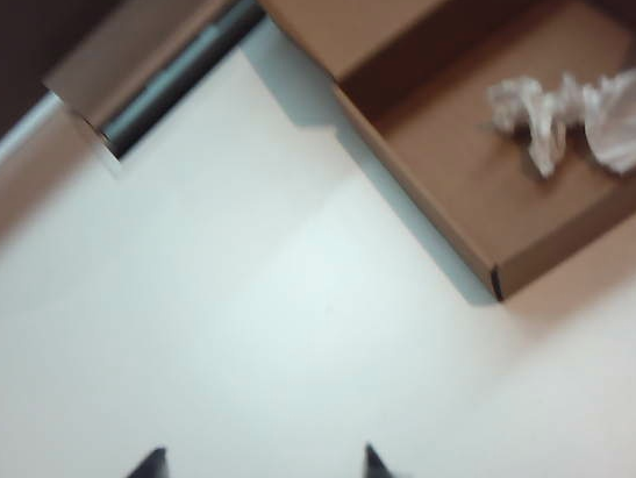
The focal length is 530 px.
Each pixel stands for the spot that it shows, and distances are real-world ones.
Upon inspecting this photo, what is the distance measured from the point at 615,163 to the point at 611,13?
136mm

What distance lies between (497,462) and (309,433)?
11.8 centimetres

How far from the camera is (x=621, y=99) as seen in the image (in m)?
0.326

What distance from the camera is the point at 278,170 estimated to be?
44.6 cm

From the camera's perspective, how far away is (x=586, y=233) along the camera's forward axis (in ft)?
1.033

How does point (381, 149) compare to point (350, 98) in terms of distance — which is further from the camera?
point (350, 98)

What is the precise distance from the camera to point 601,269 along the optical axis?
32.6 centimetres

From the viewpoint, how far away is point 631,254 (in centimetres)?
32.3

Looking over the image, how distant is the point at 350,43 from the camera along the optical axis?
39.3 cm

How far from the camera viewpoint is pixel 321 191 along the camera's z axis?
0.422 meters

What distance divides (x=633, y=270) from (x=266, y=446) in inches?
10.12

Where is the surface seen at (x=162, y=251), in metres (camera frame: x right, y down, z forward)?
(-0.134, 0.011, 0.455)

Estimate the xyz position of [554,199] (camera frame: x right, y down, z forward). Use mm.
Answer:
(155, -26, 351)

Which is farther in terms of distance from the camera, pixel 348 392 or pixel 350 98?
pixel 350 98

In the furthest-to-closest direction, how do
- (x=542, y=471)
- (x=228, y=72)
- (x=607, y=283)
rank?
(x=228, y=72) → (x=607, y=283) → (x=542, y=471)

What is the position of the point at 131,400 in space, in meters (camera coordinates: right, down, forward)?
(-0.144, 0.125, 0.405)

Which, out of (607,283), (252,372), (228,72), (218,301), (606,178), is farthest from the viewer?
(228,72)

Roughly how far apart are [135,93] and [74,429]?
334mm

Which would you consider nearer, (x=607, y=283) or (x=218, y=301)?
(x=607, y=283)

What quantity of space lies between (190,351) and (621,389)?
0.953 feet

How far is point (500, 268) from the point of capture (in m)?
0.287

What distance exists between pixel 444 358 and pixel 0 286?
425 millimetres

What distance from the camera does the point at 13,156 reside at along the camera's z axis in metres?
0.585
